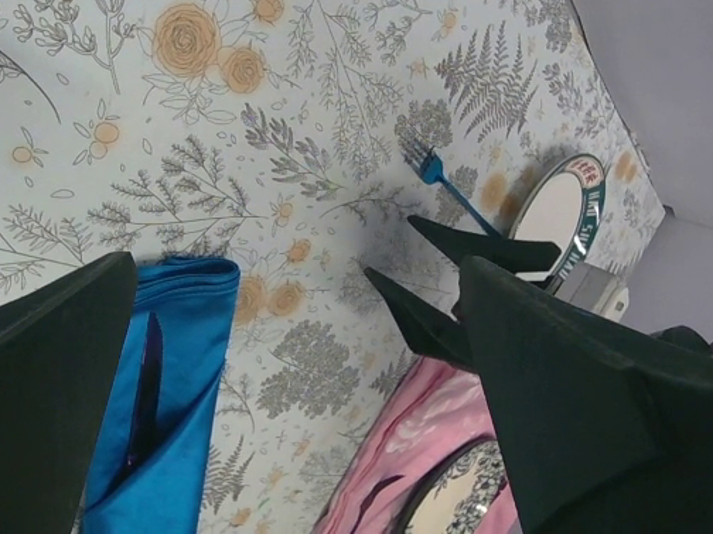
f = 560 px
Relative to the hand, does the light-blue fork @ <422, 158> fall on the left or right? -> My answer: right.
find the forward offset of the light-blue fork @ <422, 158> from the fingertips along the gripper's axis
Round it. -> 24 cm from the fingertips.
